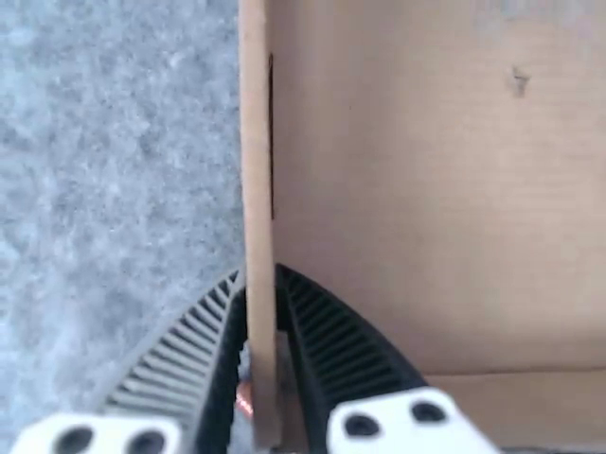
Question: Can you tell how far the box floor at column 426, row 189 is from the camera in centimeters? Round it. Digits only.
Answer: 14

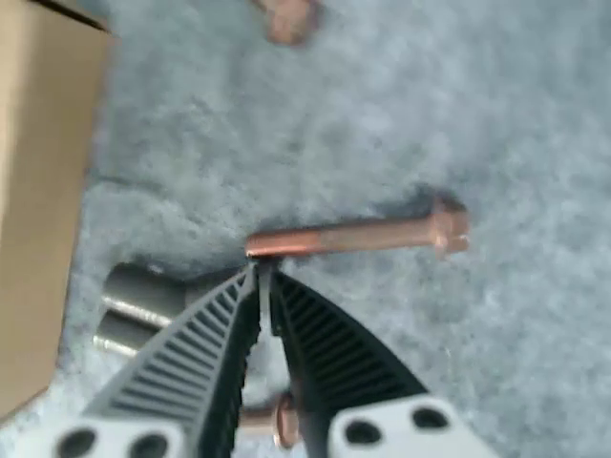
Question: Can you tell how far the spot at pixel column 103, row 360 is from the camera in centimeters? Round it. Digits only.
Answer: 18

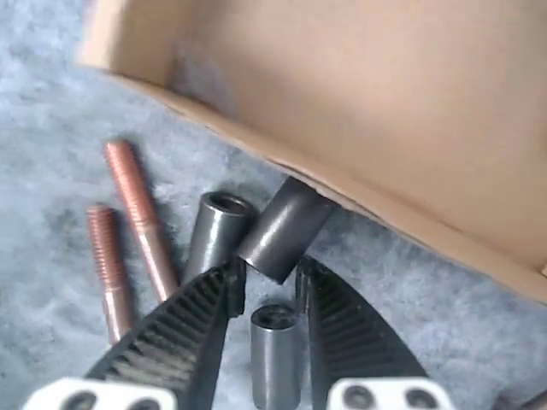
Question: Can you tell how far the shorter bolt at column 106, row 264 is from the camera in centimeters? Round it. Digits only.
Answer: 14

